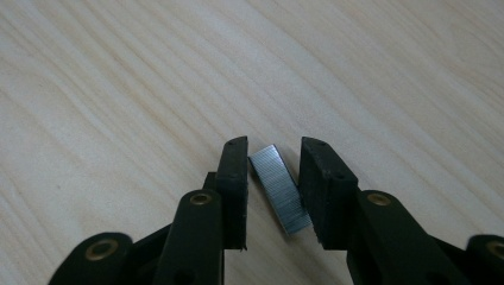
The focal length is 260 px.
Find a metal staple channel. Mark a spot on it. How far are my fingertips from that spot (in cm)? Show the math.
Where the fingertips would meet: at (272, 157), depth ≈ 11.2 cm
Metal staple channel: at (282, 192), depth ≈ 8.9 cm
Ahead = object depth − fingertip depth = 8.9 − 11.2 = -2.3 cm
Right of the fingertips ≈ 0.2 cm
Down from the fingertips ≈ 1.1 cm
Distance = √(ahead² + right² + down²) = √((-2.3)² + 0.2² + 1.1²) = 2.6 cm
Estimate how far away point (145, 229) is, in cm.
10.9
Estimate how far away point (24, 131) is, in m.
0.116
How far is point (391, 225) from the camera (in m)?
0.059
